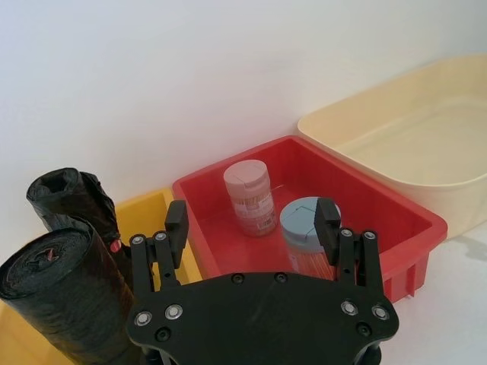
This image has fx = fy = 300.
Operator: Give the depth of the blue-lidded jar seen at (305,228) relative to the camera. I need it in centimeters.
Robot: The depth is 24.1 centimeters.
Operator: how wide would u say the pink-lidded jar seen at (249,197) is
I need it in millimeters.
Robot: I'd say 48 millimeters.
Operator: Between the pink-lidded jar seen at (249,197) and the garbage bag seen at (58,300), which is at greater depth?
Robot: The pink-lidded jar is more distant.
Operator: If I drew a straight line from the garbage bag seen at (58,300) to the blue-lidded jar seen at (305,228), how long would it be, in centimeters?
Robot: Just about 17.2 centimeters.
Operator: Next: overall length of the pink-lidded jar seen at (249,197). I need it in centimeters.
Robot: It measures roughly 9.2 centimeters.
